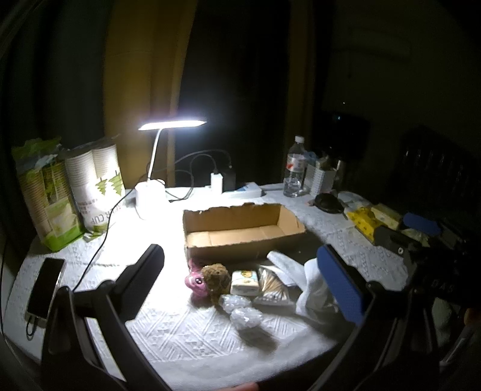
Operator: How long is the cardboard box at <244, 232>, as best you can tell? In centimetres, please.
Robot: Approximately 28.0 centimeters.
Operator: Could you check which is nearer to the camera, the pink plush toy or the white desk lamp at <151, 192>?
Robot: The pink plush toy.
